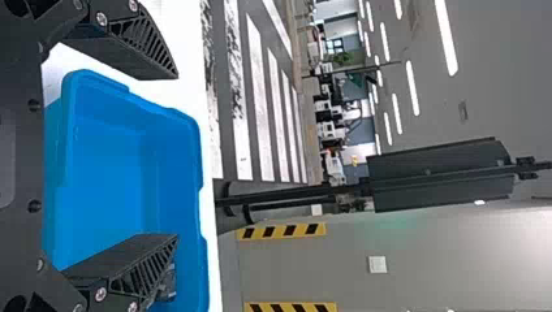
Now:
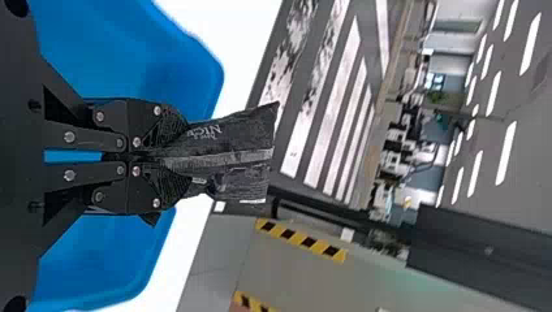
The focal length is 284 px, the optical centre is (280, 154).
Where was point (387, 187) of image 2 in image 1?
[333, 154]
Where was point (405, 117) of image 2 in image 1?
[324, 87]
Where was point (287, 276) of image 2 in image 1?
[283, 268]
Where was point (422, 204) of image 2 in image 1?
[367, 156]
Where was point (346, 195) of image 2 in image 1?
[302, 175]
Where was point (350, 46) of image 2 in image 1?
[253, 41]
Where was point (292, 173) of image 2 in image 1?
[249, 177]
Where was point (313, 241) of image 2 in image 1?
[293, 227]
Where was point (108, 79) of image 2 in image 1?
[116, 165]
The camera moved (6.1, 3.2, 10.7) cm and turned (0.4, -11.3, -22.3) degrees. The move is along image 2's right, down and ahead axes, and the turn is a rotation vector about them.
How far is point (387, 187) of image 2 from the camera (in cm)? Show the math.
Same point in image 1: (333, 154)
Lens distortion: small
Without the rotation = (333, 154) rotated by (-0.4, 11.3, 22.3) degrees = (388, 188)
Disparity in x = 388 - 387 = 1 px, too small to triangulate
Depth by eye ~ 935.2 cm
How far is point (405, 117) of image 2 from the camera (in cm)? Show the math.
Same point in image 1: (324, 87)
Lens distortion: small
Without the rotation = (324, 87) rotated by (-0.4, 11.3, 22.3) degrees = (406, 119)
Disparity in y = 119 - 117 = 2 px, too small to triangulate
Depth by eye ~ 913.2 cm
